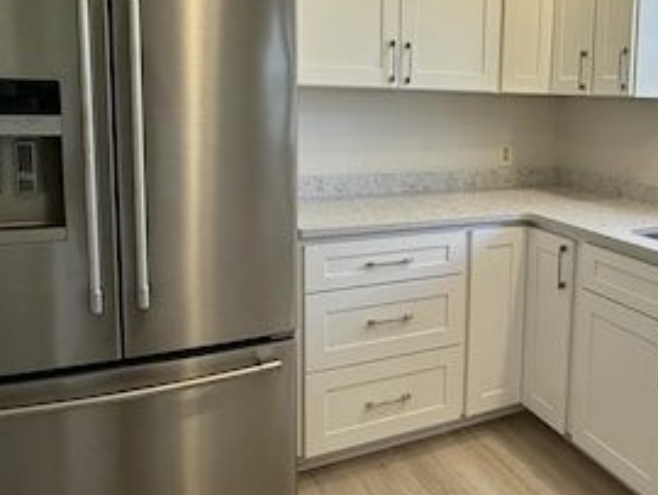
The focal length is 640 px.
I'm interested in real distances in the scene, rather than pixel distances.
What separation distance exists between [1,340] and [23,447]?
292 millimetres

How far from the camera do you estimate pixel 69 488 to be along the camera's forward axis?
2.00 metres

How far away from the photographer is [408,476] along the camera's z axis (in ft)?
8.12

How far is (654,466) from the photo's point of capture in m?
1.95

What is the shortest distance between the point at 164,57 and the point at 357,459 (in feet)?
5.44

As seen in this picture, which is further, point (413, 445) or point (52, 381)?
point (413, 445)

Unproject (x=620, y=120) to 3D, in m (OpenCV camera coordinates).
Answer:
(1.39, -0.60, 2.75)

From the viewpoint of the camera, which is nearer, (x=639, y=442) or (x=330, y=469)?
(x=639, y=442)

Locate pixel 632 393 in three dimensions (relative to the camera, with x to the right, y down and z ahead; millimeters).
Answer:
(1016, 488, 2019)

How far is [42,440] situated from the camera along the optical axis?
1951mm

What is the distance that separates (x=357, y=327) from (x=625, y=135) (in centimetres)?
153

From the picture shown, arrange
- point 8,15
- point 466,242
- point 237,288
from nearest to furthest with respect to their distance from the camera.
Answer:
point 8,15, point 237,288, point 466,242

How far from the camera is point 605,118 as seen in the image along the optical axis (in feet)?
9.31

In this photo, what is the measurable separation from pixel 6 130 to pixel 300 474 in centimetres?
155

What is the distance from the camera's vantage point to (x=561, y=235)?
2.33m

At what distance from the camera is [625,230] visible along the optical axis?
6.94ft

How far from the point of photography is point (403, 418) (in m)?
2.55

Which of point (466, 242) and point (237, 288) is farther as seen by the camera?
point (466, 242)

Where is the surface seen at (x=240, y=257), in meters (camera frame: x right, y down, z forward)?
(-0.23, 0.01, 1.98)

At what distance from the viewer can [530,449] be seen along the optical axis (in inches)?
101

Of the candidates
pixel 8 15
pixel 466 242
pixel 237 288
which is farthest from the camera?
pixel 466 242

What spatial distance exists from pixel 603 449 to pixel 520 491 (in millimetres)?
333

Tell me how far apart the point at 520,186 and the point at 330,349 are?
1416 millimetres
